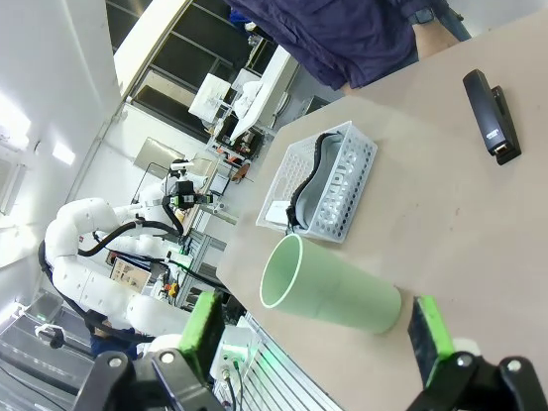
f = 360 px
[request] If a flashlight at the cup seen at (329, 288) were aimed straight at the stapler seen at (493, 116), which way across the photo would its beam point, left or right?
[reply] Right.
[request] Measuring how far the cup seen at (329, 288) is from the stapler seen at (493, 116), with the tape's end hooked on the stapler seen at (493, 116), which way does the tape run across the photo: right or left?
[reply] Left.
[request] Which of the stapler seen at (493, 116) or the cup seen at (329, 288) sits with a smaller gap to the image's lower border?
[reply] The cup.
